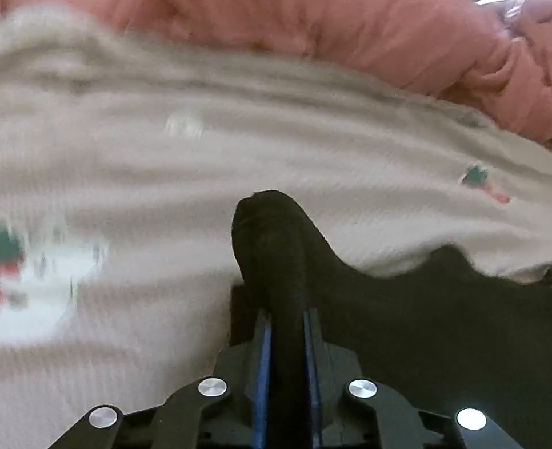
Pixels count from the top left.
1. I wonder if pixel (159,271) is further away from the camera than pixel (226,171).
no
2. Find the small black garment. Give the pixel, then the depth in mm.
(486,352), 162 millimetres
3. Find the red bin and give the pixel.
no red bin in this image
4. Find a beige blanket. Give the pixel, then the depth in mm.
(149,192), 211 millimetres
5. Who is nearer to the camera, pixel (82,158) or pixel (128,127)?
pixel (82,158)
